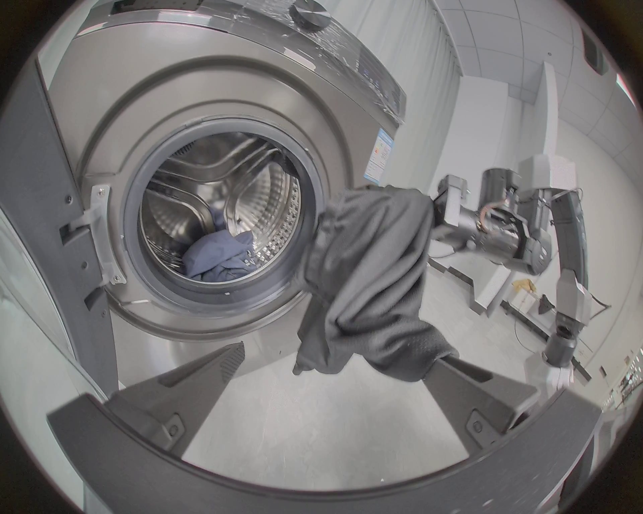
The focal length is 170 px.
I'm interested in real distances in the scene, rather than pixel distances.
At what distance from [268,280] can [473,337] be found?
139.4 centimetres

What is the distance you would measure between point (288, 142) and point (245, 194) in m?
0.331

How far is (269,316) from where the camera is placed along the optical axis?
0.375 m

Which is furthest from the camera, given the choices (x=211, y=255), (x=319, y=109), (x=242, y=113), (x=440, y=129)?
(x=440, y=129)

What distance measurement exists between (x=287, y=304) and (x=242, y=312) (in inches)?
4.32

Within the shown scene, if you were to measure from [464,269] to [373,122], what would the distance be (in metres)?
2.591

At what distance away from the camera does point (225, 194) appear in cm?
43.0

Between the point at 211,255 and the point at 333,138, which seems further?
the point at 211,255

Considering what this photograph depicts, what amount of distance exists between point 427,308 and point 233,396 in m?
1.254

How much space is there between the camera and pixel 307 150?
23.3 centimetres

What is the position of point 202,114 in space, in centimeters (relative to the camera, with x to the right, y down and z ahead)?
(-13.0, -15.6, 13.3)

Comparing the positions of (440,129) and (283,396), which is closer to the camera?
(283,396)

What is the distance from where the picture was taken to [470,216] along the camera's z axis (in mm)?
157

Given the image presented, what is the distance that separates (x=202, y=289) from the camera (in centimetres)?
29.7

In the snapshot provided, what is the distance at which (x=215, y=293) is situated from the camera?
0.314m

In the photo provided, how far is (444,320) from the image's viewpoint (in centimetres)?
101.7

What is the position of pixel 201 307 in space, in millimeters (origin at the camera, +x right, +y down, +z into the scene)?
(-203, 87, 254)

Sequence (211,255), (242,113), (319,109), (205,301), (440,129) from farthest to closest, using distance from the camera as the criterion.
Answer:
1. (440,129)
2. (211,255)
3. (205,301)
4. (319,109)
5. (242,113)

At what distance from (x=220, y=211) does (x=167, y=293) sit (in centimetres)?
30.6

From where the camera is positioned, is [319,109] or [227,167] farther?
[227,167]

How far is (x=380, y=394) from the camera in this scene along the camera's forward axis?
0.440 m

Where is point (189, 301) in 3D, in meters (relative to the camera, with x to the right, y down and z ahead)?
(-0.215, 0.073, 0.237)

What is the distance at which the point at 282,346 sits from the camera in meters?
0.454
